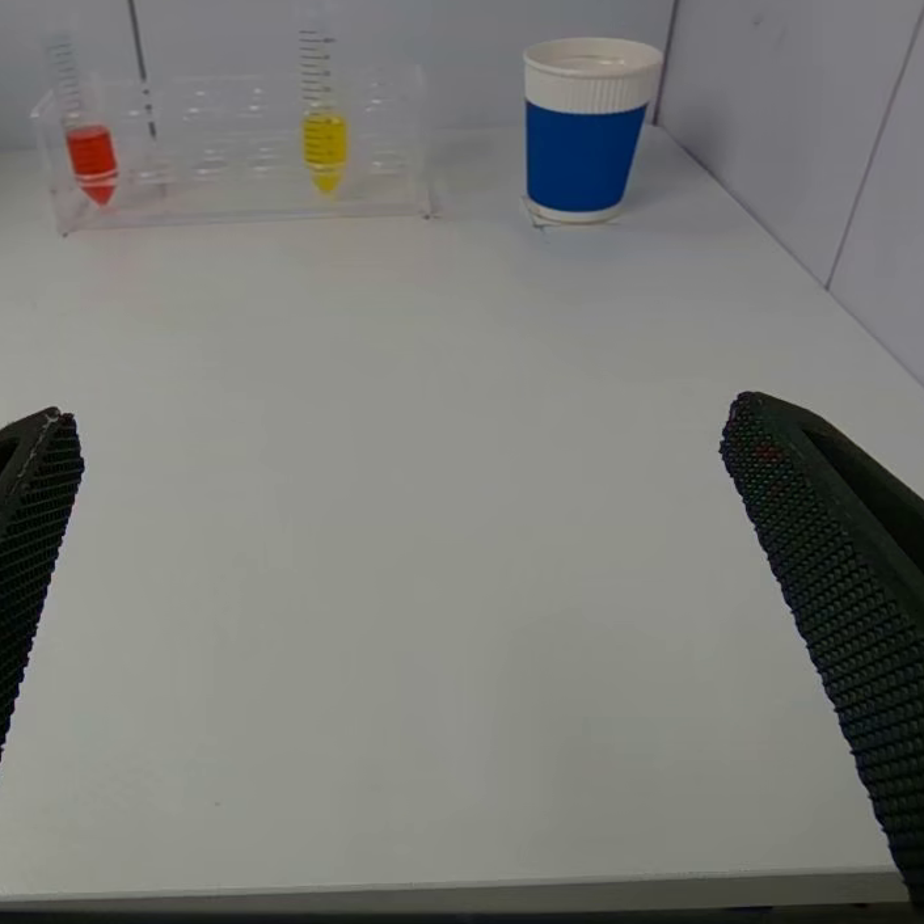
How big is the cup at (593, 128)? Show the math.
Actual size ≈ 10.9 cm
Edge pixels: (593, 38), (593, 222)
Size in pixels = 222 - 38 = 184 px
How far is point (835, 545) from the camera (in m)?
0.10
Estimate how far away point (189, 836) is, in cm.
22.3
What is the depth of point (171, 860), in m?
0.22
